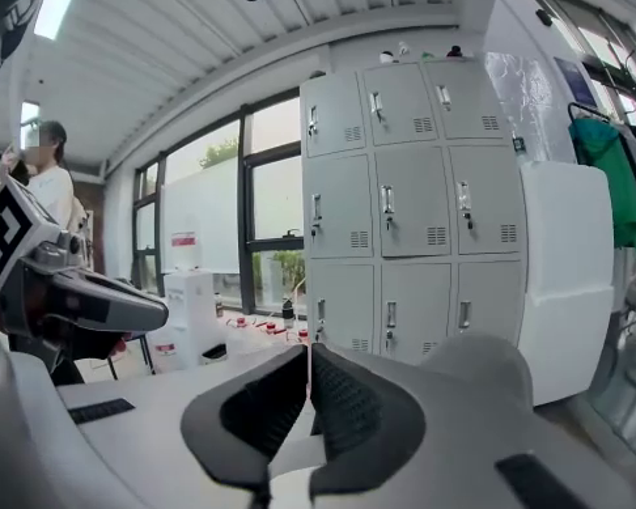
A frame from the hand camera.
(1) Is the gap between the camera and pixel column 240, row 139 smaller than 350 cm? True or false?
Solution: true
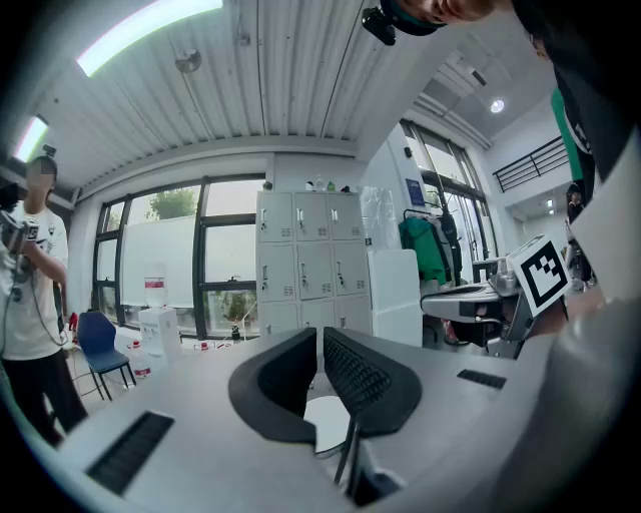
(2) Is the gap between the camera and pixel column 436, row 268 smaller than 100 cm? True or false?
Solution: false
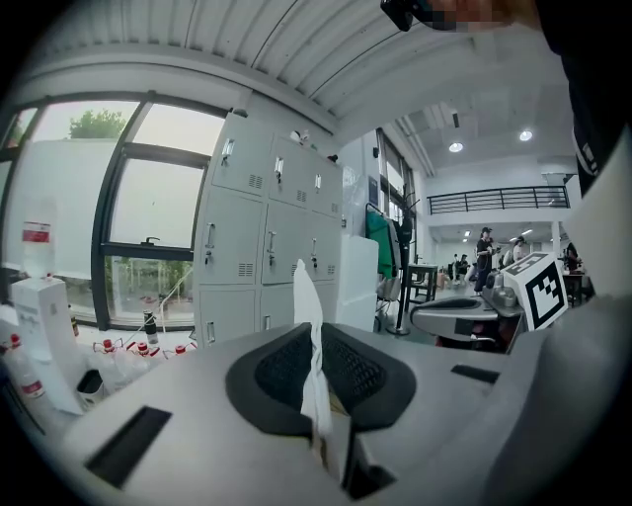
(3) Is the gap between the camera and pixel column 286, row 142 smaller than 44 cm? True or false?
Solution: false
